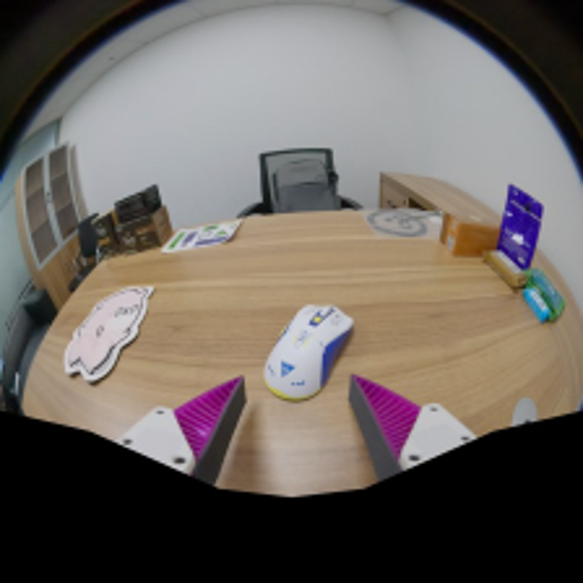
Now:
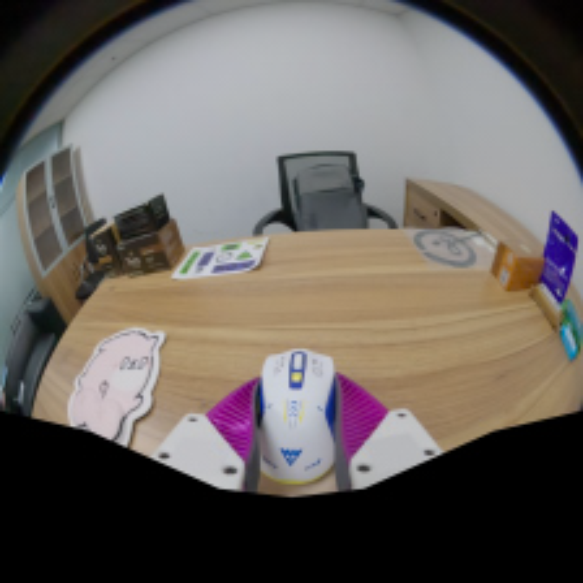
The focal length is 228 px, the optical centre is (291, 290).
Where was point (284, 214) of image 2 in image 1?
[264, 206]
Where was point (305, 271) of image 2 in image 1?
[267, 241]
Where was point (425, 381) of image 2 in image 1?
[352, 310]
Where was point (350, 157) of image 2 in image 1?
[326, 153]
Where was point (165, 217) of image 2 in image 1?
[157, 203]
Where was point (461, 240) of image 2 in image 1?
[416, 218]
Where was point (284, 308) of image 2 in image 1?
[246, 264]
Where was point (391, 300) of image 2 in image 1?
[333, 257]
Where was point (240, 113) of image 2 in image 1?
[227, 113]
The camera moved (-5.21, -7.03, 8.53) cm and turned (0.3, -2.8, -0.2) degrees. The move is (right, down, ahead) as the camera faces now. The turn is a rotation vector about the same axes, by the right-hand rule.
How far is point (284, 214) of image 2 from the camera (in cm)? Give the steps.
Match in image 1: (264, 206)
Lens distortion: small
With the camera's turn undone = (264, 206) rotated by (-0.3, 2.8, 0.2) degrees = (276, 208)
Shift in x = 276 - 284 = -8 px, too small to triangulate
Estimated depth ≈ 115.6 cm
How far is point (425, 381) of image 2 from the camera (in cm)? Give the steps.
Match in image 1: (352, 310)
Lens distortion: too large to triangulate
Estimated depth ≈ 20.1 cm
